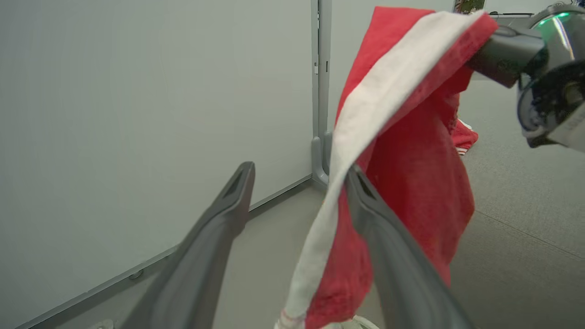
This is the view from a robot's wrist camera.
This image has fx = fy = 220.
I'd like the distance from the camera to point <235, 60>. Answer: The camera is 561 millimetres from point <235, 60>.
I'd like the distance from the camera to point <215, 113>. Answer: The camera is 578 millimetres from point <215, 113>.
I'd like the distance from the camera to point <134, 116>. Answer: The camera is 465 millimetres from point <134, 116>.
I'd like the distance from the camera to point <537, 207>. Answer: The camera is 333 millimetres from point <537, 207>.
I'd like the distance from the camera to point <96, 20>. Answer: The camera is 370 millimetres from point <96, 20>.
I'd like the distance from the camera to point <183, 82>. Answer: The camera is 504 millimetres from point <183, 82>.
